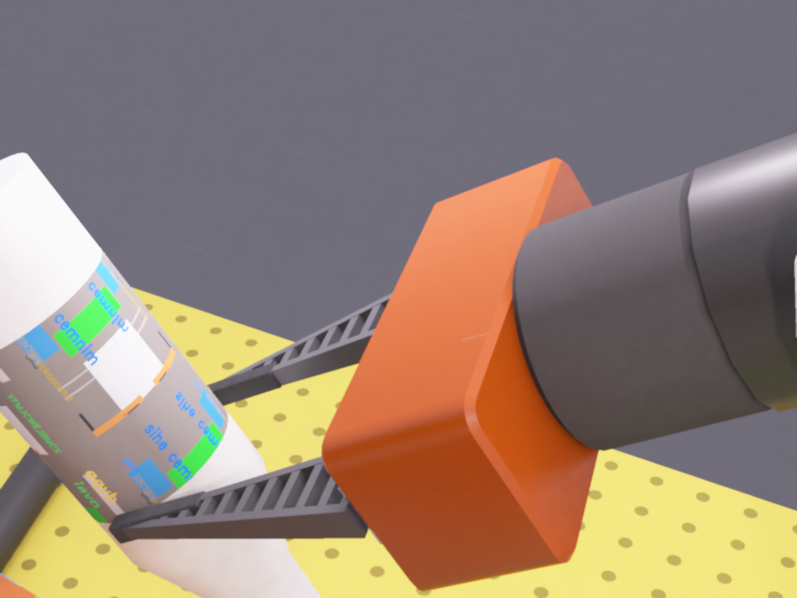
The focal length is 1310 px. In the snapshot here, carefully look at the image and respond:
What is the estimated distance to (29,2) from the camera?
2847mm

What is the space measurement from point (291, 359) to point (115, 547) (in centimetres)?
27.1

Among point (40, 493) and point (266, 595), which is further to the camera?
point (40, 493)

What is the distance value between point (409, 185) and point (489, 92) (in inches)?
15.48

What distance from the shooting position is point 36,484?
69.7 centimetres

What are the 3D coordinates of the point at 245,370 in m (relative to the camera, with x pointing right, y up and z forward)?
(-0.057, -0.026, 0.486)

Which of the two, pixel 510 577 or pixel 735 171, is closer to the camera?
pixel 735 171

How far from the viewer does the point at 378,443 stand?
340 millimetres

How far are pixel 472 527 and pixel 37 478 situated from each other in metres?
0.414

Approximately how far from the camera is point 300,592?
49.0cm

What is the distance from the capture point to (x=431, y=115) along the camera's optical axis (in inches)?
96.71

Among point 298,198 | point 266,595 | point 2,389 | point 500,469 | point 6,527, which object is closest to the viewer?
point 500,469

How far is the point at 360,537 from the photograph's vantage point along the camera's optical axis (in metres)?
0.369

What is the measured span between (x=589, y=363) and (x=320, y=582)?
369 millimetres

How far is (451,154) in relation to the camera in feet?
7.655

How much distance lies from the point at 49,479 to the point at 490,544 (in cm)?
41.7

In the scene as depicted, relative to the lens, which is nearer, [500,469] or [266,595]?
[500,469]

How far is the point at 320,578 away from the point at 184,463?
25.7 centimetres

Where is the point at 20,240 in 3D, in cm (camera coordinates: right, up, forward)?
(-11.8, 1.8, 40.7)

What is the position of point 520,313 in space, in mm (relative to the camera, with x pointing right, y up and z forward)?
(33, -4, 356)

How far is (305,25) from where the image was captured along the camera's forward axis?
9.114ft

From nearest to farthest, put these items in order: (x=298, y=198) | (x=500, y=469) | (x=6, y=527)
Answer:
1. (x=500, y=469)
2. (x=6, y=527)
3. (x=298, y=198)

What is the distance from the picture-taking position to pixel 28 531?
68.9 cm
